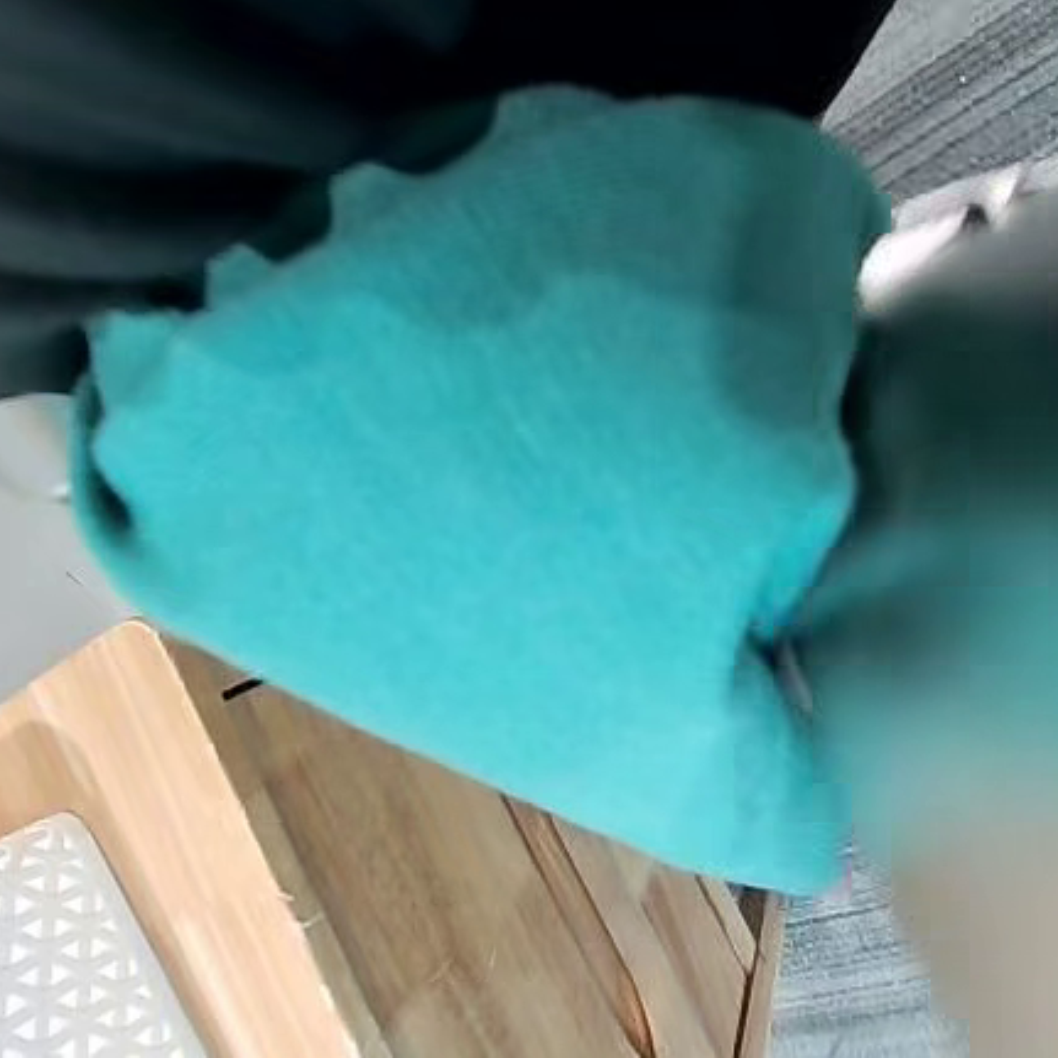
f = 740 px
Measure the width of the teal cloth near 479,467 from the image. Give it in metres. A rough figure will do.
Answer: I'd say 0.07 m.
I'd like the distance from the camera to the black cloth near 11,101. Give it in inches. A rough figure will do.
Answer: That's 2 in.
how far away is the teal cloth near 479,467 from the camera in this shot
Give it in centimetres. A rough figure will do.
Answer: Roughly 6 cm from the viewpoint.
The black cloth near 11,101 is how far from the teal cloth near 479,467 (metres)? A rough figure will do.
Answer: That's roughly 0.04 m.
